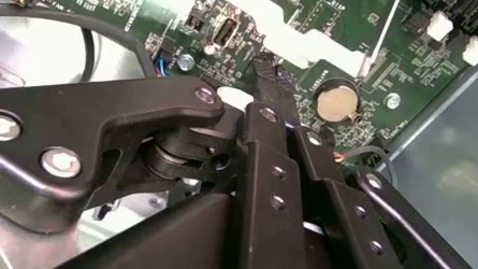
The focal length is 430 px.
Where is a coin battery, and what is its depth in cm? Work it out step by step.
Position in the image: (336, 102)
Edge pixels: (316, 101), (359, 101)
Size in the image = 359 − 316 = 43 px
True size ≈ 2.0 cm
Depth = focal length × true size / size in the image = 430 × 2.0 / 43 = 20.0 cm
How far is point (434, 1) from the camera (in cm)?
16.7
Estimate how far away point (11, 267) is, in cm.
6.3
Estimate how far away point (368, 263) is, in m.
0.078
